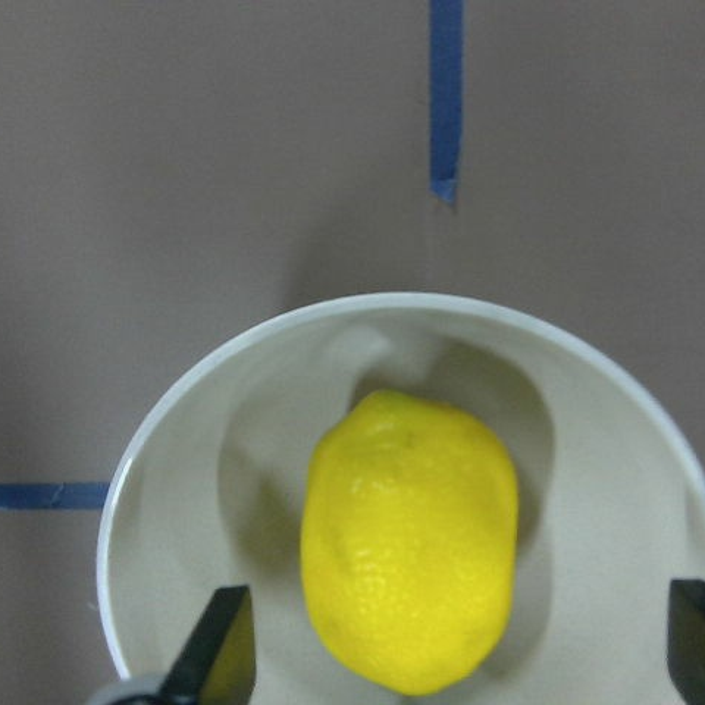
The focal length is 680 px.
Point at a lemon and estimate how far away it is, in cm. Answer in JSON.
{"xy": [410, 500], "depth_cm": 17.1}
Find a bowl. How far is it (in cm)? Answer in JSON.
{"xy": [201, 514], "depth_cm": 20.1}
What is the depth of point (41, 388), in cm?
23.3
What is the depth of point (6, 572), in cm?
25.0
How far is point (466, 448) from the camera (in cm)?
17.7
